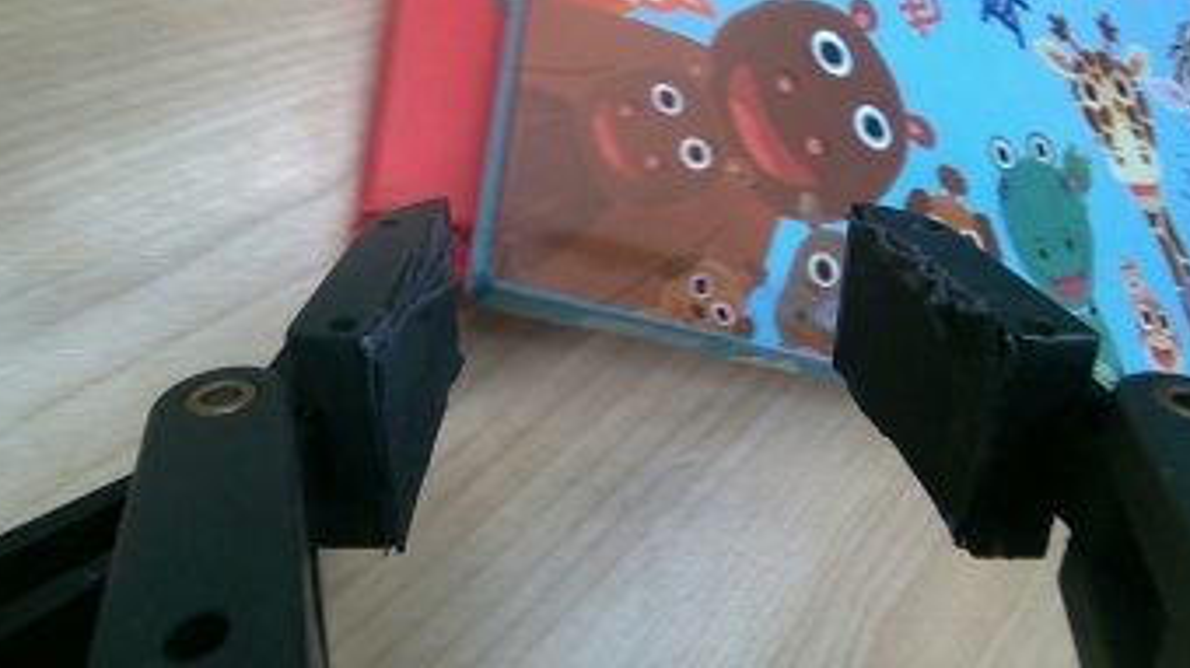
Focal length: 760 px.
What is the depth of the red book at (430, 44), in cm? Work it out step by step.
Real size ~ 1.8 cm
Edge pixels: (386, 37), (497, 55)
Size in the image = sqrt((497 - 386)**2 + (55 - 37)**2) = 112 px
Depth = focal length * real size / size in the image = 760 * 1.8 / 112 = 12.2 cm
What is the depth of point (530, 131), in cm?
12.0
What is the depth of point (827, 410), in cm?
14.7
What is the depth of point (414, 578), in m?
0.106
